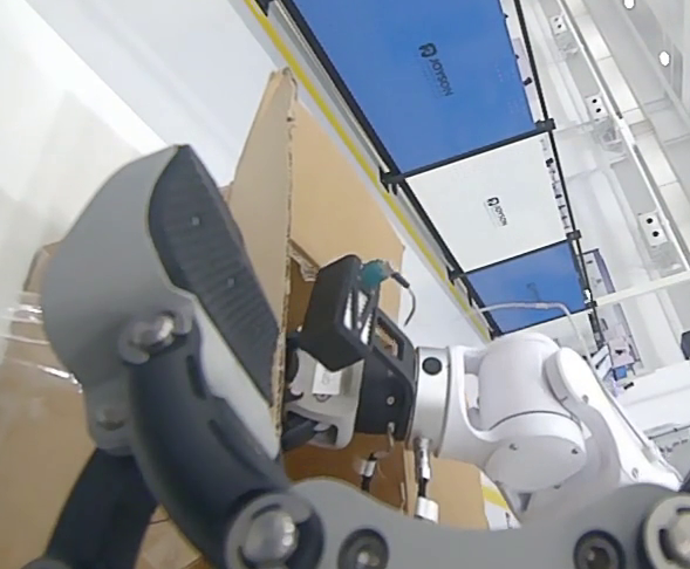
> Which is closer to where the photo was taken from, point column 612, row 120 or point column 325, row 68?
Point column 325, row 68.
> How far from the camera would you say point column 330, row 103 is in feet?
10 feet.
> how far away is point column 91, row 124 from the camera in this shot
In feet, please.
2 feet.
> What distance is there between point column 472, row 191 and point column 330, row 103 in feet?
4 feet.
